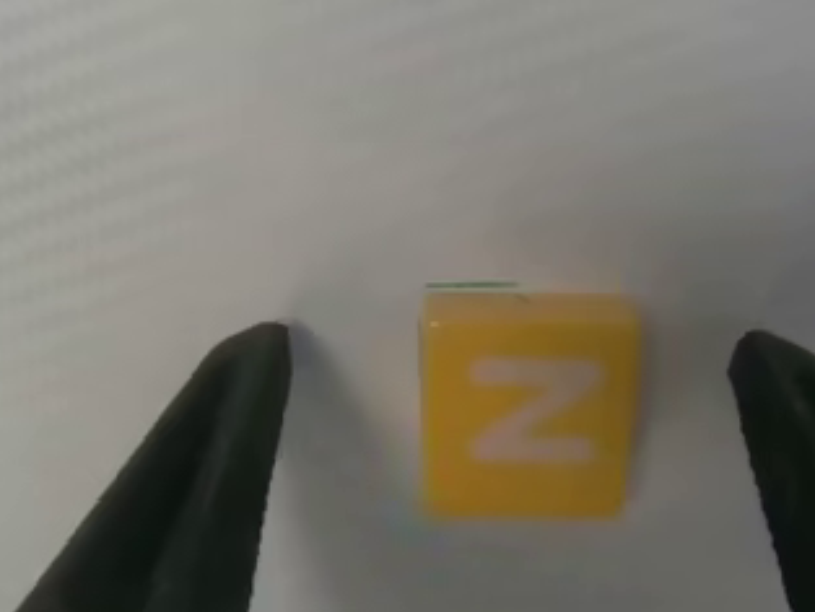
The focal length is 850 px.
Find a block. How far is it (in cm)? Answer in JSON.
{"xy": [528, 351], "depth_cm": 11.1}
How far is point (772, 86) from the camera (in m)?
0.113
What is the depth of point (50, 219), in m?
0.119
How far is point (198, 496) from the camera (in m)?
0.089
